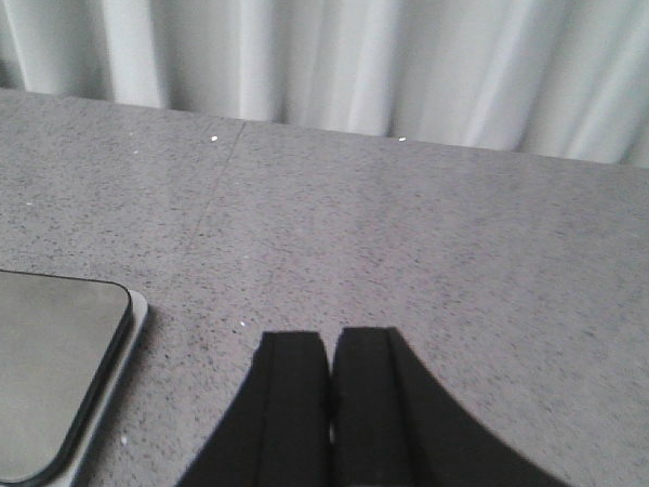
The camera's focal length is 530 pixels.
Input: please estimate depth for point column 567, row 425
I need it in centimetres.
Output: 36.7 cm.
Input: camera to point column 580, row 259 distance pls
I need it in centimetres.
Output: 49.6 cm.
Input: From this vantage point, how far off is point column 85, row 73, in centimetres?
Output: 64.5 cm.
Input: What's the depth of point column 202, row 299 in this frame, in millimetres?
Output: 419 mm.
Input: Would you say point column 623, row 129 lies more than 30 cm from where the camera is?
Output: Yes.
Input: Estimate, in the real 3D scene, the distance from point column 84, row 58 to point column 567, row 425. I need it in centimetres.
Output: 62.7 cm.
